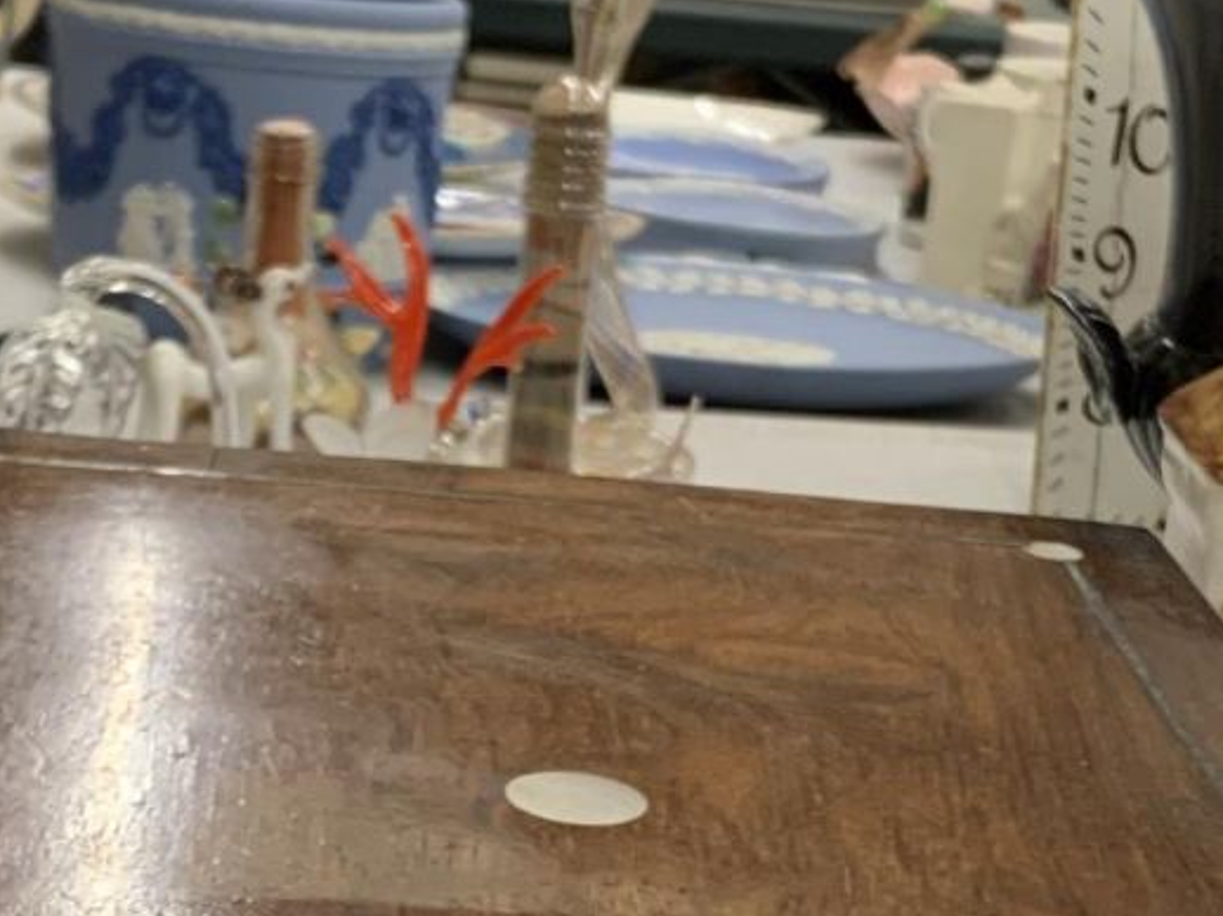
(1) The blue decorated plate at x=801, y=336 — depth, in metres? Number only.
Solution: 1.8
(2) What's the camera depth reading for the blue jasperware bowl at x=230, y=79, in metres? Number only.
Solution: 1.7
